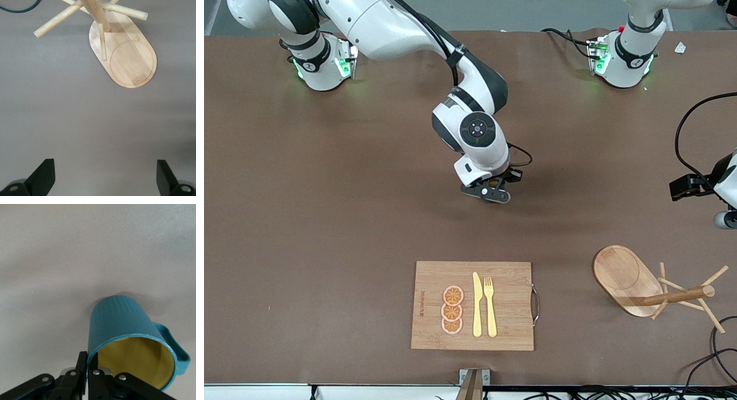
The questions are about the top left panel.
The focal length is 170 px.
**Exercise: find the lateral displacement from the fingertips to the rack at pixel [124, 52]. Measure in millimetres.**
My estimate is 31 millimetres to the right.

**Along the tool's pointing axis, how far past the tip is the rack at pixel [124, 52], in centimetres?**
33 centimetres from the fingertips.

